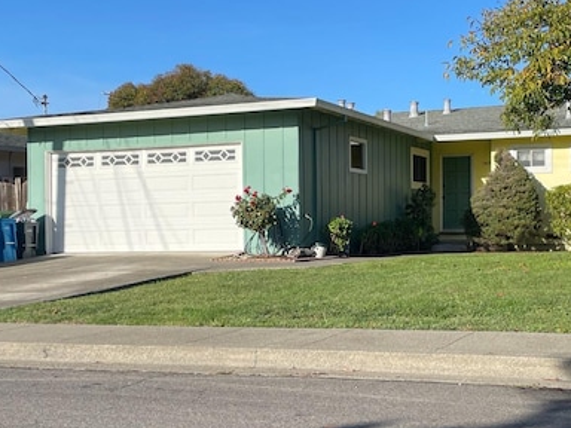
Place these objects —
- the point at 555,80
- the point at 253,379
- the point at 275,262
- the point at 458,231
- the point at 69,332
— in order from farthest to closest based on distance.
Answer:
the point at 458,231, the point at 275,262, the point at 555,80, the point at 69,332, the point at 253,379

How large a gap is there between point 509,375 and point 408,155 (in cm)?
1456

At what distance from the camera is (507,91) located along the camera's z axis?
13496 mm

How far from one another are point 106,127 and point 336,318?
10.6m

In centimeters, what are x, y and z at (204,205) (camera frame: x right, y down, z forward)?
(-174, -18, 1800)

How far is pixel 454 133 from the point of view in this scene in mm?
21016

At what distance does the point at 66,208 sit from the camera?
19440mm

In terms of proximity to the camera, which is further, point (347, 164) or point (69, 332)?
point (347, 164)

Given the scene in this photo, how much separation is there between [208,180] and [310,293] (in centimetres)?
673

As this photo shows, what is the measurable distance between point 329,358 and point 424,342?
103 centimetres

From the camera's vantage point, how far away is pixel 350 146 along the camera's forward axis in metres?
18.7

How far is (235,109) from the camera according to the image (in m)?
17.1

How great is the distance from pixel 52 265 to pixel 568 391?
12606 mm

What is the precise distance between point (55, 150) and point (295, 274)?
326 inches

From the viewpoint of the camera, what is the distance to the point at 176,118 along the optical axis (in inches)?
710

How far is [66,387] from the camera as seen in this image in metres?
7.44

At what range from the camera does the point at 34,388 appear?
7.40 m

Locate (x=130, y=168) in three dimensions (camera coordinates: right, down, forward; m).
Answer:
(-3.45, -1.01, 18.72)

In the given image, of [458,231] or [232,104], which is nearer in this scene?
[232,104]

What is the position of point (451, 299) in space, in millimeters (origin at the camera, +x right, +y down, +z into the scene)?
(2192, 1132, 10769)

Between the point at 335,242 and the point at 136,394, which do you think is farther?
the point at 335,242

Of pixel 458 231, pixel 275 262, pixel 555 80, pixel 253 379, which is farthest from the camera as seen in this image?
pixel 458 231

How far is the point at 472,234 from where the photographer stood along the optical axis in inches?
755
